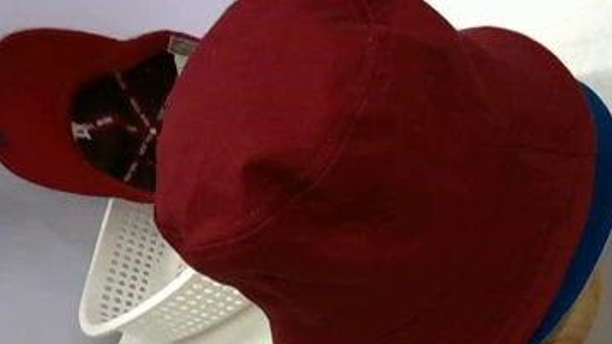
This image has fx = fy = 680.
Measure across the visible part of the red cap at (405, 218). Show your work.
Real size ≈ 20.3 cm
Endpoints: (166, 113), (559, 285)
Apparent size = √((559 - 166)² + (285 - 113)²) = 429 px
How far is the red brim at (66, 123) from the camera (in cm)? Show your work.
Real size ≈ 15.1 cm
Endpoints: (61, 191), (75, 31)
Apparent size = √((75 - 61)² + (191 - 31)²) = 161 px
Depth = focal length · real size / apparent size = 680 · 15.1 / 161 = 63.8 cm
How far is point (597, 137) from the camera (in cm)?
32.6
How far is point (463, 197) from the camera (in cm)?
28.4
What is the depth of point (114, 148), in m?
0.692
